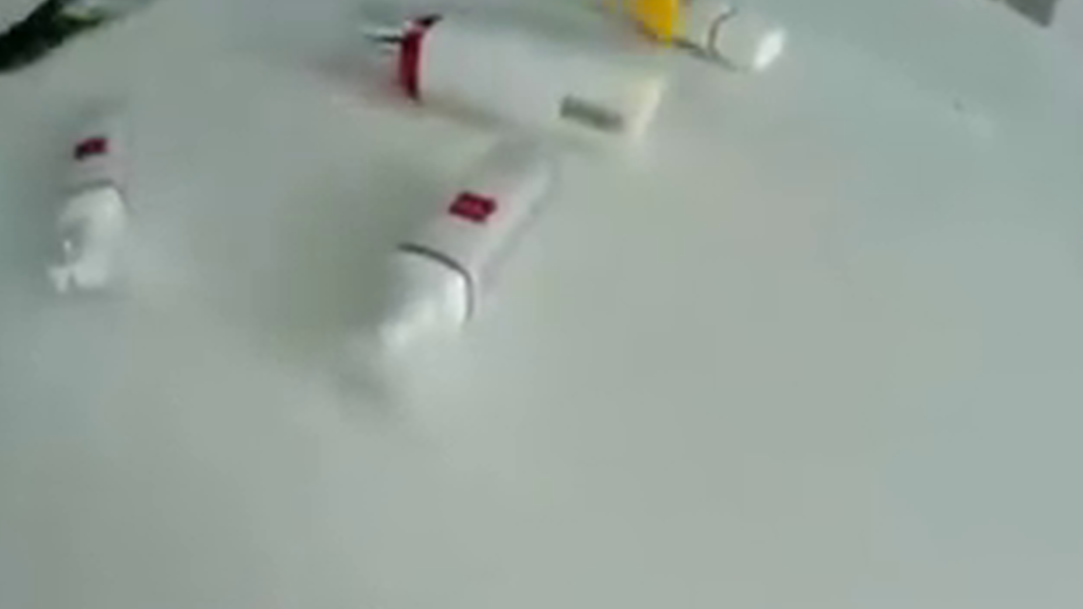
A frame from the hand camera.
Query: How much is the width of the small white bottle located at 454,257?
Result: About 2.9 cm.
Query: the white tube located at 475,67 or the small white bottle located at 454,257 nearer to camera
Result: The small white bottle, by the look of it.
